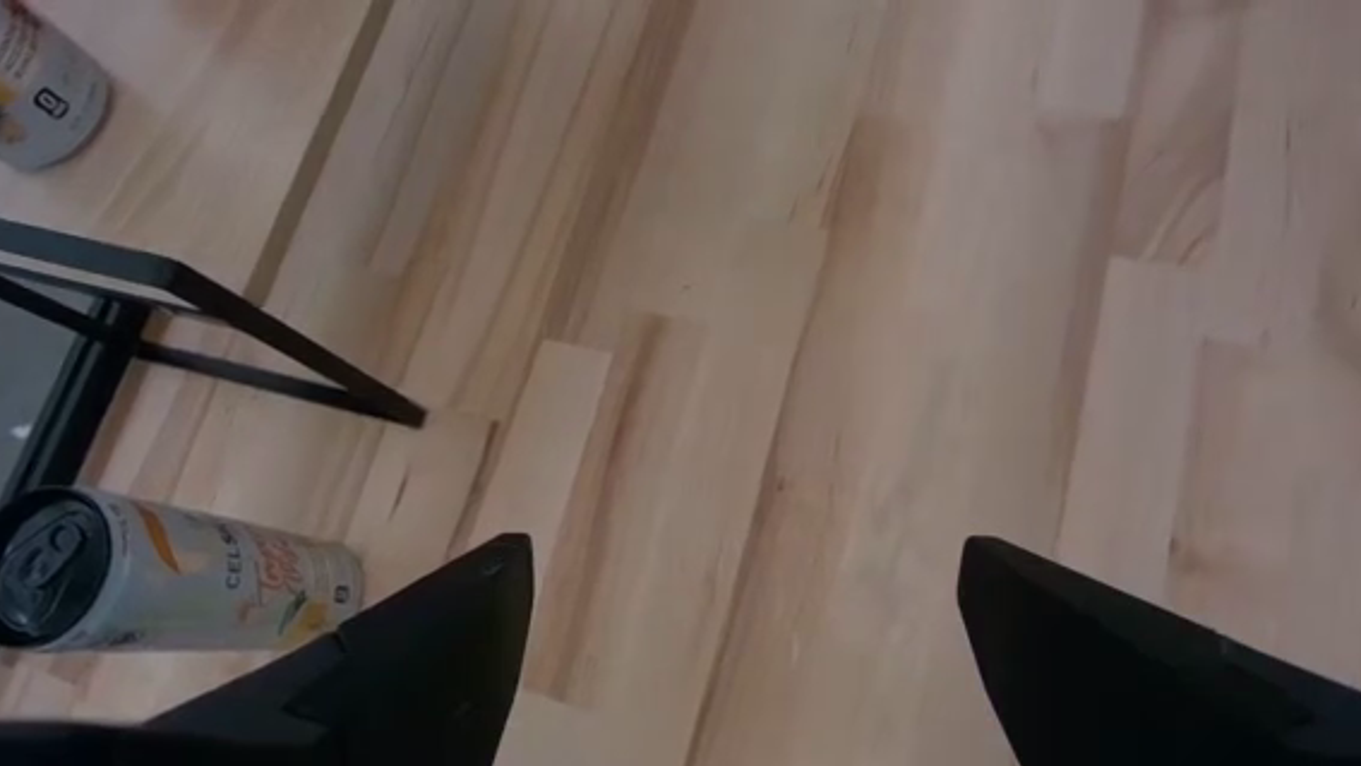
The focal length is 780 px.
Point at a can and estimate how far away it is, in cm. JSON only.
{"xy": [109, 572], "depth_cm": 25.7}
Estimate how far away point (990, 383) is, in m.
0.379
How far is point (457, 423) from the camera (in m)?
0.418
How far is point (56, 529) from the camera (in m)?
0.262
